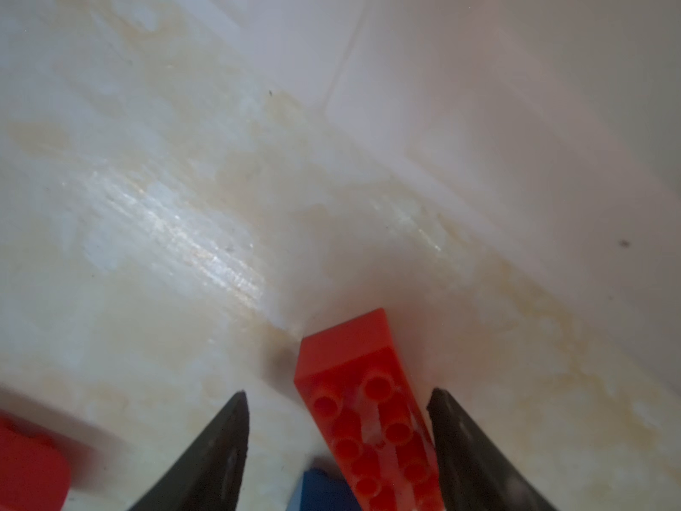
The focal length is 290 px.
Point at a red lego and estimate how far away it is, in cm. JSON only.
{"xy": [350, 378], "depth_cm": 8.3}
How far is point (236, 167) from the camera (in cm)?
8.5
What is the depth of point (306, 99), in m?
0.08
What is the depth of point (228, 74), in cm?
7.8
